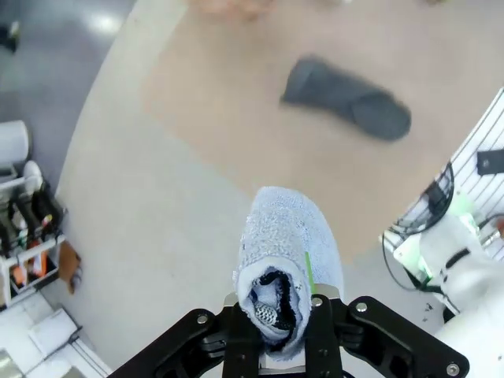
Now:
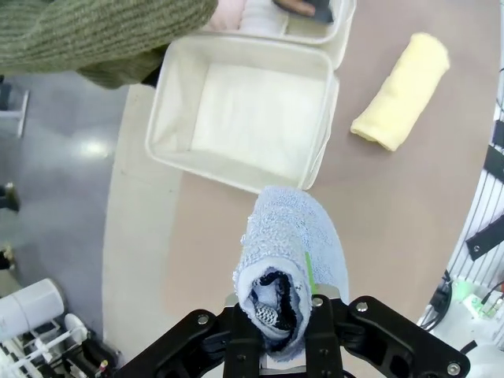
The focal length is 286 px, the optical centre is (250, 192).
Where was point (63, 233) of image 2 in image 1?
[53, 75]
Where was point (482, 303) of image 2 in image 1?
[479, 227]
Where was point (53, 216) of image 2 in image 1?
[49, 57]
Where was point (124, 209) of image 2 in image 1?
[123, 57]
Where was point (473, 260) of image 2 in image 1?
[480, 175]
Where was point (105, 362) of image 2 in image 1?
[49, 217]
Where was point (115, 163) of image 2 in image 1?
[132, 10]
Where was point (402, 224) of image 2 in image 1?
[432, 69]
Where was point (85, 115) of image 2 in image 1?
out of view
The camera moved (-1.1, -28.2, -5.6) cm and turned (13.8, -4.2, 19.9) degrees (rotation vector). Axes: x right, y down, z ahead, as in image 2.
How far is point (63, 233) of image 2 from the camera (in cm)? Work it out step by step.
Match in image 1: (53, 75)
Lens distortion: too large to triangulate
Depth ≈ 213.3 cm
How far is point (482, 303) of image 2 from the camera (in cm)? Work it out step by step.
Match in image 1: (479, 227)
Lens distortion: too large to triangulate
Depth ≈ 51.7 cm
